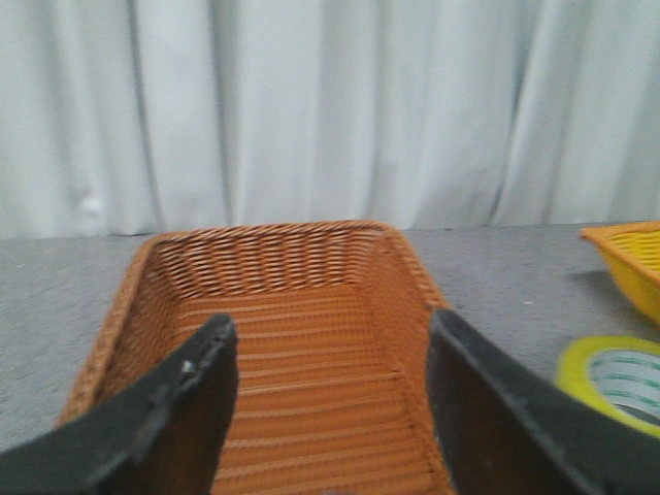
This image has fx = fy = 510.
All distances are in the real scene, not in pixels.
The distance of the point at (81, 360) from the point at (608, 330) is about 45.8 centimetres.
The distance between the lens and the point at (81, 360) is 41.4 centimetres.
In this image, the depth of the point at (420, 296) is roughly 39.5 centimetres.
